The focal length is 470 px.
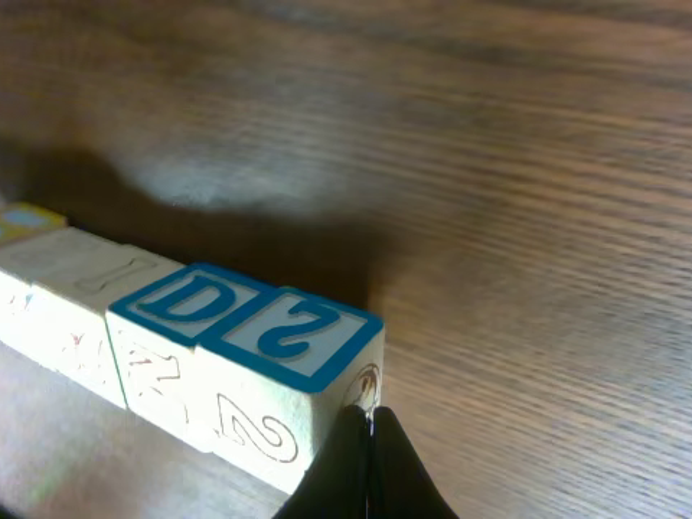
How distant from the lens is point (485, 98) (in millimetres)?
91

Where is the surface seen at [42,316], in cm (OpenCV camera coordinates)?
(-8.4, 1.6, 13.2)

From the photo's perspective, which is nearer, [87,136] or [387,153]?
[387,153]

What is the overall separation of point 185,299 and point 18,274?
55mm

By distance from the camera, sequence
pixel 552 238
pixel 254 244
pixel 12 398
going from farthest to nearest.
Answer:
pixel 12 398 → pixel 254 244 → pixel 552 238

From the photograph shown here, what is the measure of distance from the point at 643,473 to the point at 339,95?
11.0cm

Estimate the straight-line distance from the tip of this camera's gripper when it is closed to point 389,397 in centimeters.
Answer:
3.6

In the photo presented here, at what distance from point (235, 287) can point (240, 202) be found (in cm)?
2.4

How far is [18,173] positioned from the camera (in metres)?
0.172

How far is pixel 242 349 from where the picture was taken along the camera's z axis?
99 mm

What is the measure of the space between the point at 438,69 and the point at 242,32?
49 millimetres

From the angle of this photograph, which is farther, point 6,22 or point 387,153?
point 6,22

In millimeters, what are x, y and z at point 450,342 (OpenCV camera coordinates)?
(26, 20, 114)

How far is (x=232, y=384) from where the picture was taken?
9.7cm

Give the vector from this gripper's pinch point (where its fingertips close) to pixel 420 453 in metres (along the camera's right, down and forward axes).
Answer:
(0.018, 0.021, 0.037)

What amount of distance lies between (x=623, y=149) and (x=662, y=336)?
0.039m

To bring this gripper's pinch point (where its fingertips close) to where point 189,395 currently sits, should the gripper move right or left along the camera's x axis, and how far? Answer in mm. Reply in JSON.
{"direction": "left", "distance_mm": 39}

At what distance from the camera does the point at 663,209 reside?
0.273 feet

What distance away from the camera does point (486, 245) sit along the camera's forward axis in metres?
0.101

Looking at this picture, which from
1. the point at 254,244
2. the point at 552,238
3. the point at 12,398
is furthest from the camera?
the point at 12,398

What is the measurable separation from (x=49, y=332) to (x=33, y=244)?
35mm

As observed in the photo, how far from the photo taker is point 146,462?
0.206 meters

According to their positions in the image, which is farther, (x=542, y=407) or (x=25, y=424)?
(x=25, y=424)

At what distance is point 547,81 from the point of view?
0.085 metres

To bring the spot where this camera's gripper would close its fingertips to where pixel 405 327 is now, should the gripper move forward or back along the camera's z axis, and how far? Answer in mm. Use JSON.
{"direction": "forward", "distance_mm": 24}

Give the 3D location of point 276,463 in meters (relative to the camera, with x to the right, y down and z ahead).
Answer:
(-0.015, 0.043, 0.099)

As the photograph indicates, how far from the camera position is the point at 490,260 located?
4.02 inches
